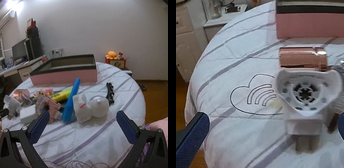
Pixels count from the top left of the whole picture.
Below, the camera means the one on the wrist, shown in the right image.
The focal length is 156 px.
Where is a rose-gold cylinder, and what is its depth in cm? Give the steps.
Pixel: (302, 58)
Opposite edges: (279, 57), (326, 59)
Size in the image = sqrt((326 - 279)^2 + (59 - 57)^2) = 47 px
True size ≈ 4.7 cm
Depth = focal length * true size / size in the image = 156 * 4.7 / 47 = 15.6 cm
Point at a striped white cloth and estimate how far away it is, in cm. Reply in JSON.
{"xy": [251, 154], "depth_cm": 11.7}
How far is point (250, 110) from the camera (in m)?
0.153
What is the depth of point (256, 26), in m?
0.304
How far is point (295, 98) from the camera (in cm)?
11.7
